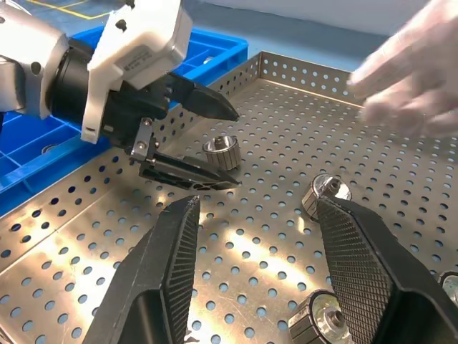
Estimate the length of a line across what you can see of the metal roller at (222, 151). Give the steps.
Real size: about 3.7 cm
Endpoints: (216, 137), (231, 169)
Size in the image = sqrt((231 - 216)^2 + (169 - 137)^2) = 35 px
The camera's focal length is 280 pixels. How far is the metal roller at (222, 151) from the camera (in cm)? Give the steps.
Distance = focal length * real size / size in the image = 280 * 3.7 / 35 = 29.6 cm
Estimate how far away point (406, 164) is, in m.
0.309
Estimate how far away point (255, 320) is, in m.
0.194
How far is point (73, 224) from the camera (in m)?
0.249
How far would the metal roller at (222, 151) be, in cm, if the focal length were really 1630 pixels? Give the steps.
Distance = focal length * real size / size in the image = 1630 * 3.7 / 35 = 172.3 cm
